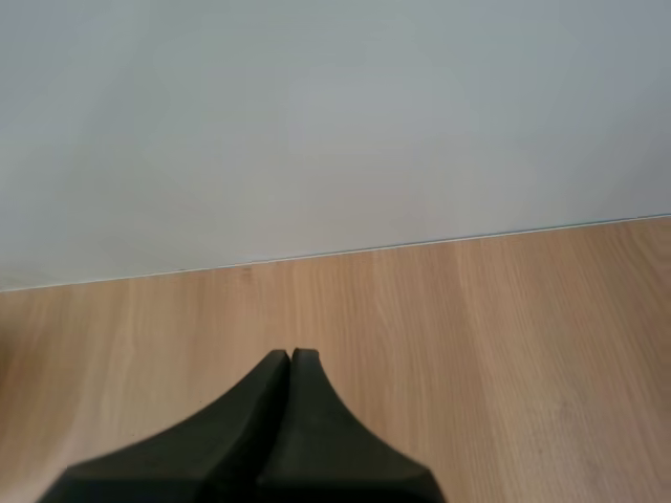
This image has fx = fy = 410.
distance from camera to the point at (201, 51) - 22.3 centimetres.
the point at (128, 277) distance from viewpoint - 44.6 centimetres.
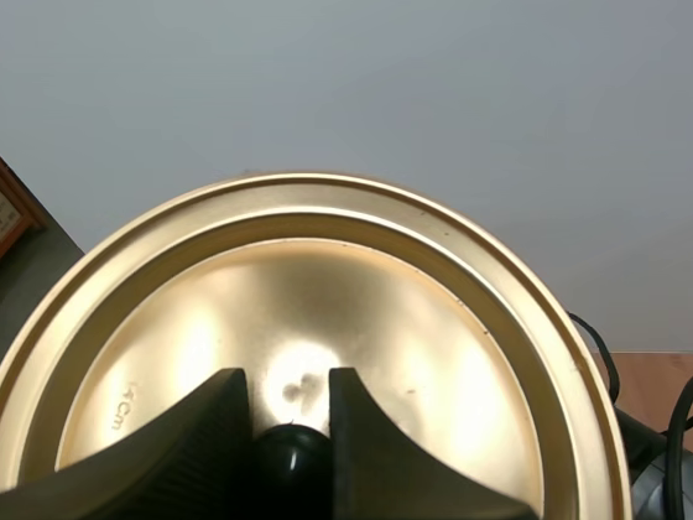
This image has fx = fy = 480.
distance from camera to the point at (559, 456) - 12.4 centimetres.
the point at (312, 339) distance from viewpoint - 14.6 centimetres.
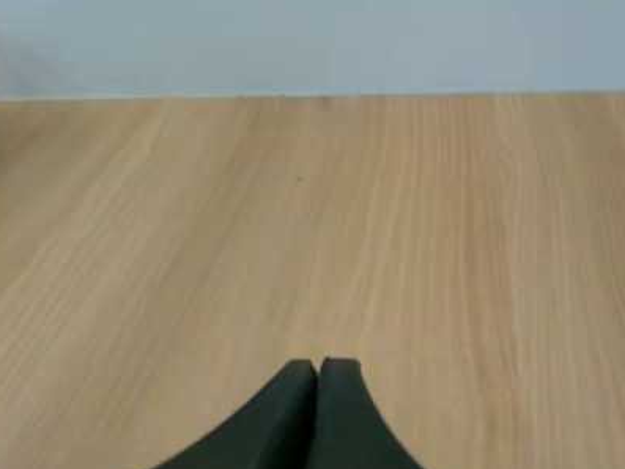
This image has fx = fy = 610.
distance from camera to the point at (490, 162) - 38.2 centimetres.
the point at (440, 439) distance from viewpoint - 23.6 centimetres.
